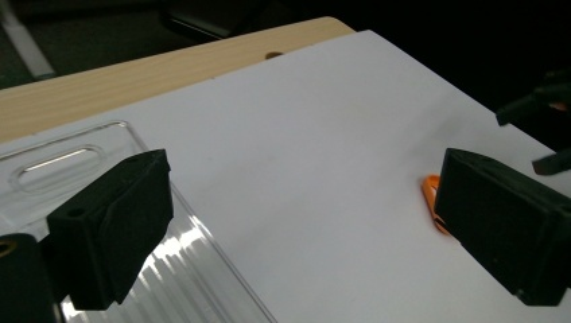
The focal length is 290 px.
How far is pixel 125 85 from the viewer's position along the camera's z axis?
0.365 m

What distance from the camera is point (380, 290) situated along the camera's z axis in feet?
0.860

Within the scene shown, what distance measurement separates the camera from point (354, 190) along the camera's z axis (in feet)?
1.073

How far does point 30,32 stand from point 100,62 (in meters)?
0.326

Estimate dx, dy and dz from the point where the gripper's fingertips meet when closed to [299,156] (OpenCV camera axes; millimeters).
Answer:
(7, -8, 225)

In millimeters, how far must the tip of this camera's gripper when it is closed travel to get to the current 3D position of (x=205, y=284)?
166

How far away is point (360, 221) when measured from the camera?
0.993 feet

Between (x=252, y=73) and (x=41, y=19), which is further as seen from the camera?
(x=41, y=19)

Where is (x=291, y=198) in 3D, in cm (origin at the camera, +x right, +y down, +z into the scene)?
(0.7, 3.8, 29.9)

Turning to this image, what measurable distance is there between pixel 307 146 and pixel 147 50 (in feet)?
4.409

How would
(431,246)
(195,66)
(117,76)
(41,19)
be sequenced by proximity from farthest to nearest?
1. (41,19)
2. (195,66)
3. (117,76)
4. (431,246)

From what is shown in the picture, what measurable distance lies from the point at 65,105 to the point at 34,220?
0.515ft

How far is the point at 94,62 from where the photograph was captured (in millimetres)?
1250

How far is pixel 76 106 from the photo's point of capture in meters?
0.326

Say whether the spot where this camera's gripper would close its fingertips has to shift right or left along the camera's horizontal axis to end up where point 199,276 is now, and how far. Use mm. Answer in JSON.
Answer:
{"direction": "left", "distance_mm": 77}

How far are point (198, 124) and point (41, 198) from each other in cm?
15.5

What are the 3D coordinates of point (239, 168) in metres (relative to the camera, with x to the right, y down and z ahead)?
(-0.048, 0.007, 0.306)

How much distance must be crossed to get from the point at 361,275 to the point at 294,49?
1.328 ft

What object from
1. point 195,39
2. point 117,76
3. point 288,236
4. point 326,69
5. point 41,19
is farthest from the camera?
point 41,19

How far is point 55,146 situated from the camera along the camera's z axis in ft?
0.644

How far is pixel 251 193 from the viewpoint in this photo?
0.291 meters

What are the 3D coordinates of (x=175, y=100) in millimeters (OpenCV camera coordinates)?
(-129, -73, 344)

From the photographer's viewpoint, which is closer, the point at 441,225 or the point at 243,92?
the point at 441,225

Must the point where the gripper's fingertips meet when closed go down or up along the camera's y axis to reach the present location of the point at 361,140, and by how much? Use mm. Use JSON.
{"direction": "up", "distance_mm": 30}

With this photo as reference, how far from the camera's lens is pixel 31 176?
23.0cm

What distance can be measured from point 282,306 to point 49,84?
1.167 feet

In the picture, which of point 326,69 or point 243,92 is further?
point 326,69
